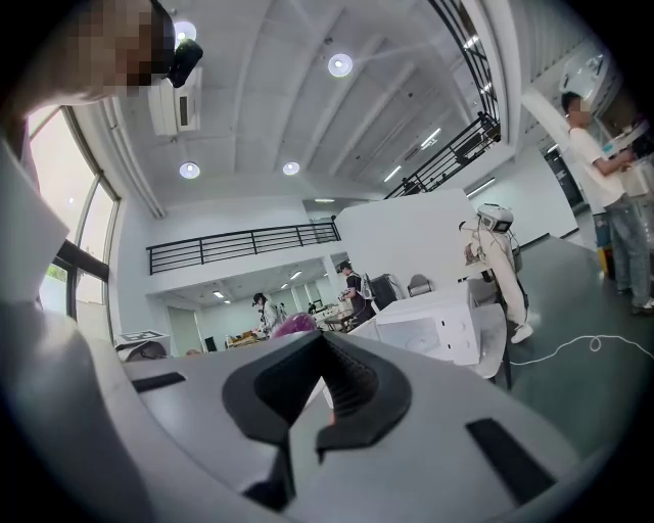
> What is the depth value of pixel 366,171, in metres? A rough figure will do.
6.0 m
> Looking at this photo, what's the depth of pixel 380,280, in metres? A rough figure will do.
3.6 m
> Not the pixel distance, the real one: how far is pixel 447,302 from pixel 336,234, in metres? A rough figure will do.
5.1 m
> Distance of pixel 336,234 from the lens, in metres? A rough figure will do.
5.5 m
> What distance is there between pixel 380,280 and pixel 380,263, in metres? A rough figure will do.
0.6 m
